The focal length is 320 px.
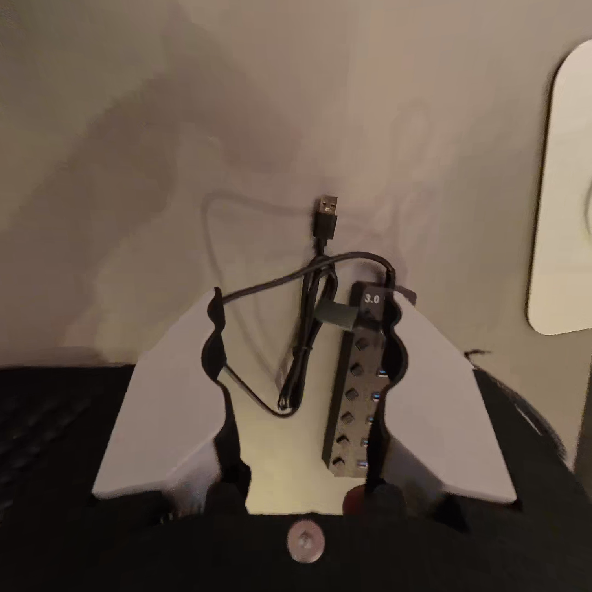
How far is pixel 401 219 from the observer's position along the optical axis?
9.90 inches

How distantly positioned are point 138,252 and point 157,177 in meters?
0.05

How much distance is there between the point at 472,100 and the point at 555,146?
79 mm

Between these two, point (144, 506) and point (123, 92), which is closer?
point (144, 506)

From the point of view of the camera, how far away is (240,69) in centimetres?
21.8

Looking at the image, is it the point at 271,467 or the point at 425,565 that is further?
the point at 271,467

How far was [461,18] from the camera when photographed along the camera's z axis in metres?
0.23

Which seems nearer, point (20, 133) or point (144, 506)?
point (144, 506)

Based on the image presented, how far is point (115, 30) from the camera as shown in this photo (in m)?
0.20

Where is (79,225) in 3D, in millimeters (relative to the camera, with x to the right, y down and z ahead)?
(-144, -45, 220)

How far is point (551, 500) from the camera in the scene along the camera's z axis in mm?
55

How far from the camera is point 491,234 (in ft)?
0.87

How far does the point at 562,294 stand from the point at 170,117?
34.7cm

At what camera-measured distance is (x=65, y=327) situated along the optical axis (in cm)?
23.0

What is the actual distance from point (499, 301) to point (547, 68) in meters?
0.18

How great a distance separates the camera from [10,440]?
220mm

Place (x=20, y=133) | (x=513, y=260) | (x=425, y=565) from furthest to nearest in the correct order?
(x=513, y=260) → (x=20, y=133) → (x=425, y=565)

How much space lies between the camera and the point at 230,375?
254 millimetres

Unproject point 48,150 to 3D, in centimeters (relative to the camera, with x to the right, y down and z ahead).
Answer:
(-15.3, -8.8, 21.0)

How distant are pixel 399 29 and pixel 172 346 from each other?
0.26 metres

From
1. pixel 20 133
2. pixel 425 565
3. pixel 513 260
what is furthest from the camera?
pixel 513 260

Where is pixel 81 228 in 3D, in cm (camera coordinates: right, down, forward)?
(-14.3, -4.3, 22.0)
